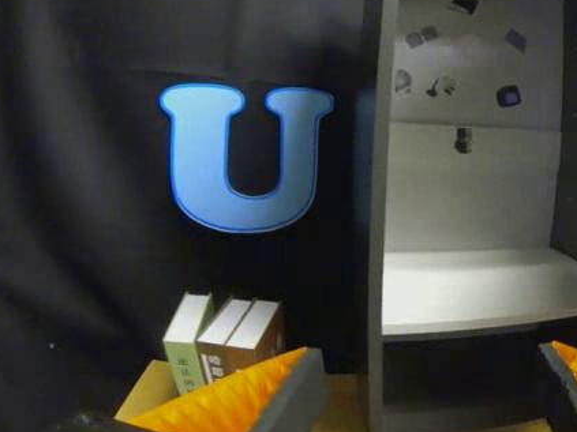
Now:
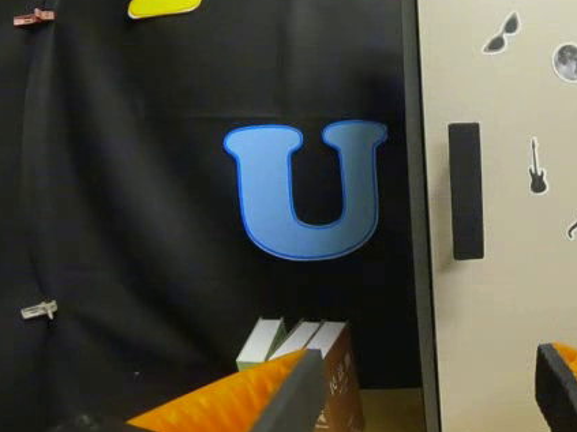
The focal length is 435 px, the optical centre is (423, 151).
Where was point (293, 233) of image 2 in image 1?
[225, 202]
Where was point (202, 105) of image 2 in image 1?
[142, 58]
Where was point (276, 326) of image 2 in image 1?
[203, 303]
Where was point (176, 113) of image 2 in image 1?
[114, 64]
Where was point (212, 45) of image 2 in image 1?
out of view
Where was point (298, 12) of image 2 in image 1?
out of view
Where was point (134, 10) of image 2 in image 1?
out of view
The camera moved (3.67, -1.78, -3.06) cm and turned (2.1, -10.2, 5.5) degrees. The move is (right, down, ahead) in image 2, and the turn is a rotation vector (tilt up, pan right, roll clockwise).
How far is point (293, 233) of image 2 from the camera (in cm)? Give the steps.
Match in image 1: (225, 202)
Lens distortion: too large to triangulate
Depth ≈ 84.5 cm
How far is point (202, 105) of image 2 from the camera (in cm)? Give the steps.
Match in image 1: (142, 58)
Lens distortion: too large to triangulate
Depth ≈ 81.7 cm
